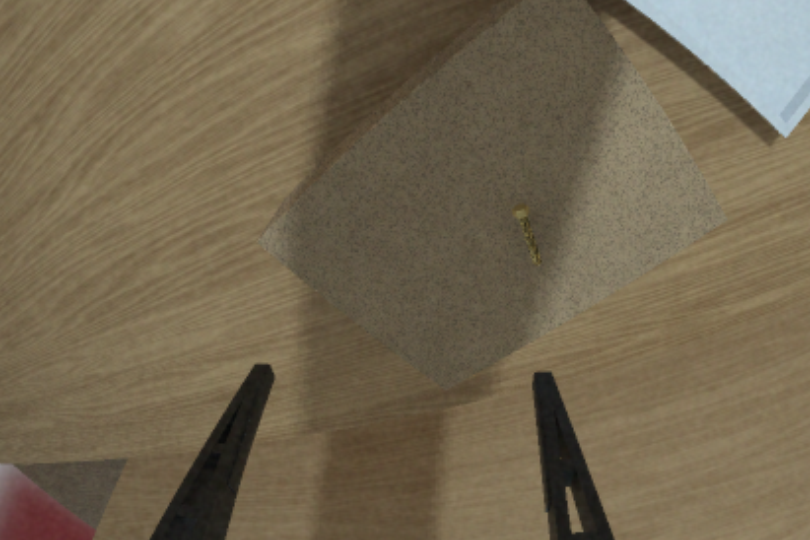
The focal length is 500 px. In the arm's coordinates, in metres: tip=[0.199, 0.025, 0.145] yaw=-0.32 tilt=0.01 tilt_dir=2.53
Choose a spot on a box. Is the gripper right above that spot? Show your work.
Box: at (462, 180)
Going straight down, the gripper lands at: (434, 172)
Offset right in the image ≈ 0.012 m
Offset up in the image ≈ -0.003 m
Image right, in the arm's axes = (cos(yaw), sin(yaw)) = (cos(-0.32), sin(-0.32)) = (0.949, -0.315)
Image up, in the arm's axes = (-sin(yaw), cos(yaw)) = (0.315, 0.949)
Move = offset right * image right + offset up * image up = 0.012 * (0.949, -0.315) + (-0.003) * (0.315, 0.949) = (0.010, -0.007) m
Target = tip + move = (0.199, 0.025) + (0.010, -0.007) = (0.209, 0.018) m
Length of the move = sqrt(0.010^2 + (-0.007)^2) = 0.012 m
Lined up (within 0.02 m)? 0.012 < 0.02, so yes
